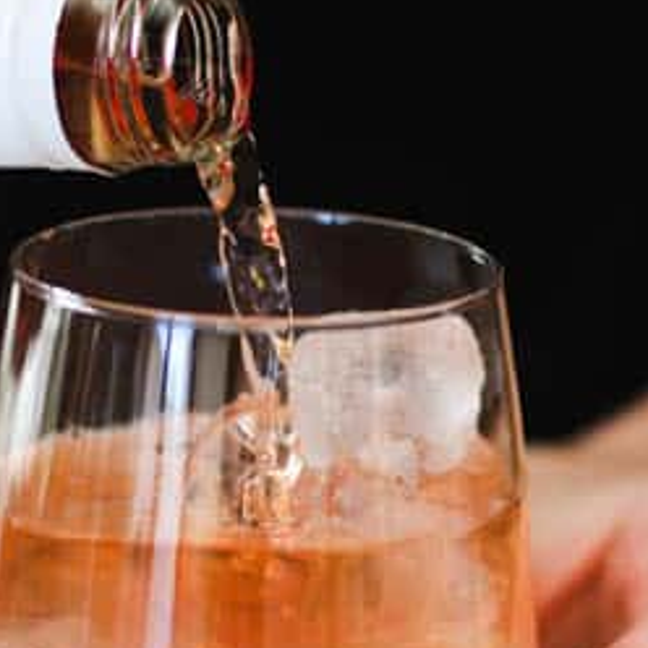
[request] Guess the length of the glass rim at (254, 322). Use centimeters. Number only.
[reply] 7.2
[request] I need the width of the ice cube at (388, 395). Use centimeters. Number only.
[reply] 2.9
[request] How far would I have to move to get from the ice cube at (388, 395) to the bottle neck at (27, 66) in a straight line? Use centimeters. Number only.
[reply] 7.5
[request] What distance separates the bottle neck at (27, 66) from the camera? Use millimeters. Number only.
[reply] 582
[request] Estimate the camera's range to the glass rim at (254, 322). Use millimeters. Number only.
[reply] 602
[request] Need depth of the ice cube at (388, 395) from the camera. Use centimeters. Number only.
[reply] 61.2
